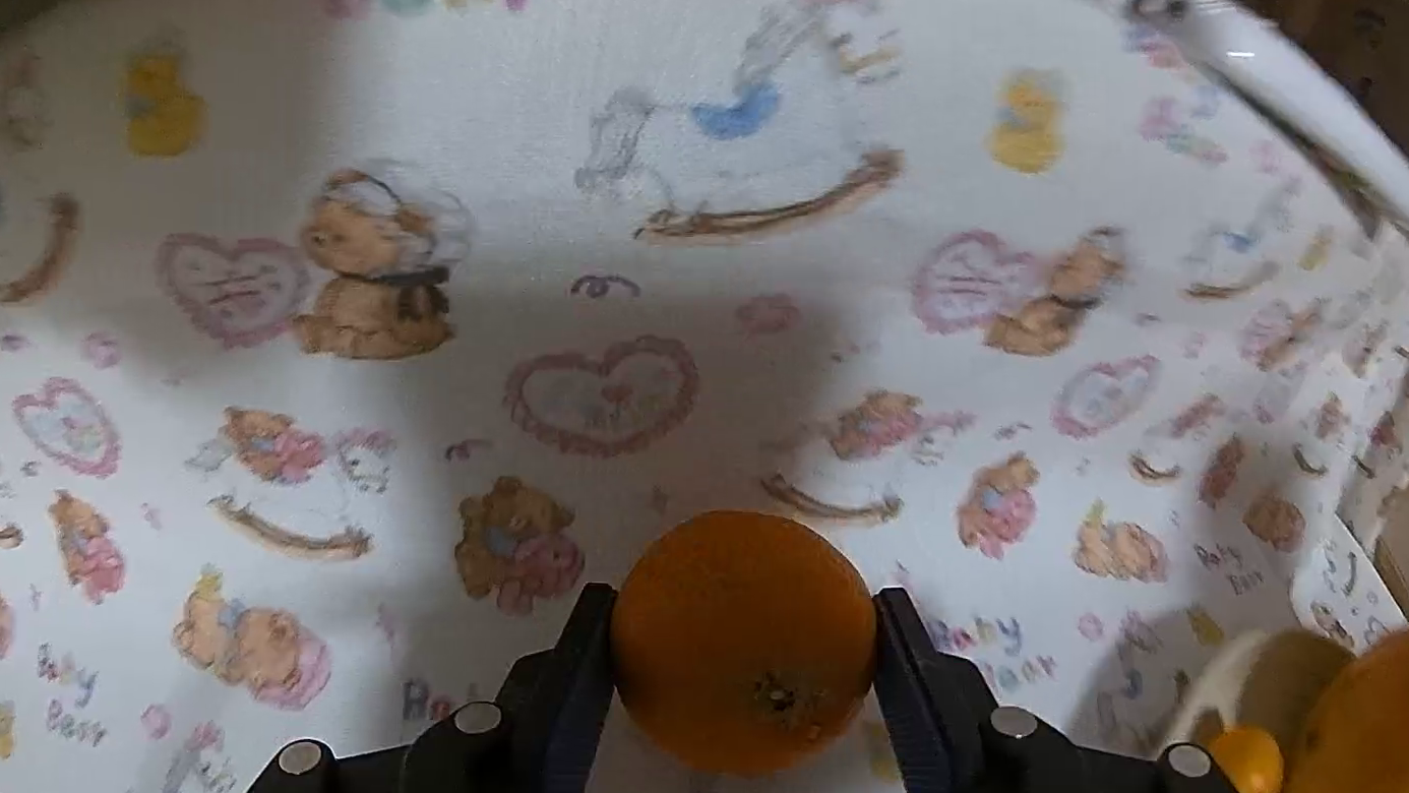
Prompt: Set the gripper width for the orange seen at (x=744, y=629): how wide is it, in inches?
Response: about 1.8 inches

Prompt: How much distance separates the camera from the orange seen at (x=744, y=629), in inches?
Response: about 3.8 inches

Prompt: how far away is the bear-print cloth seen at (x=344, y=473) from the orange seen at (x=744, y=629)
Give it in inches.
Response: about 3.5 inches

